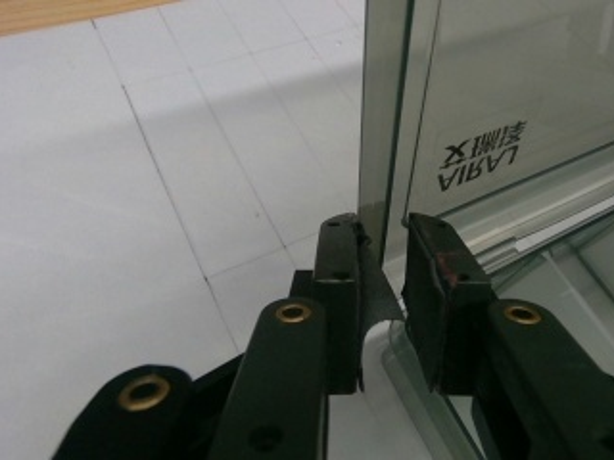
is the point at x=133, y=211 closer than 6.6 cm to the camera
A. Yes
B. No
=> B. No
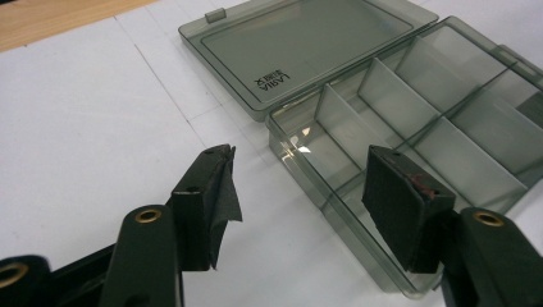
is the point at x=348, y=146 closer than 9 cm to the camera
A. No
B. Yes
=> A. No
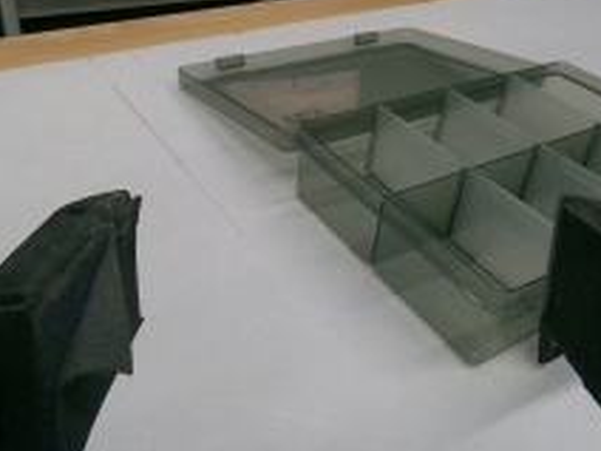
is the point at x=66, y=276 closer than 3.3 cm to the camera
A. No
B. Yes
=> A. No
